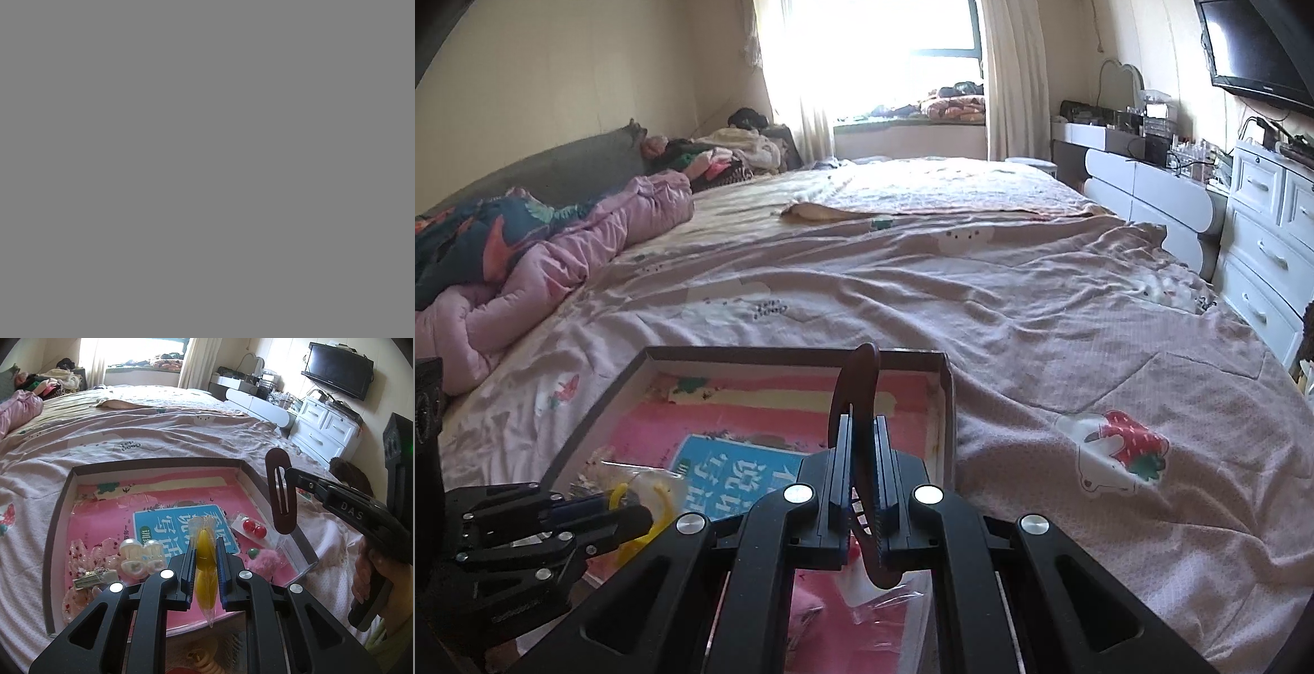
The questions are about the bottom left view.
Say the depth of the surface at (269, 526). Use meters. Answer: 0.241
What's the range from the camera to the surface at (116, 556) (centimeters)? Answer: 13.1
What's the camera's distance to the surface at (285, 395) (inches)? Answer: 56.3
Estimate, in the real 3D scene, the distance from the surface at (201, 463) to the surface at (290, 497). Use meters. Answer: 0.160
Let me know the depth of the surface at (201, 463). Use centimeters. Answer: 27.6
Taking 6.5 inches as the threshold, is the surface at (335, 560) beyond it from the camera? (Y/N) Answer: Y
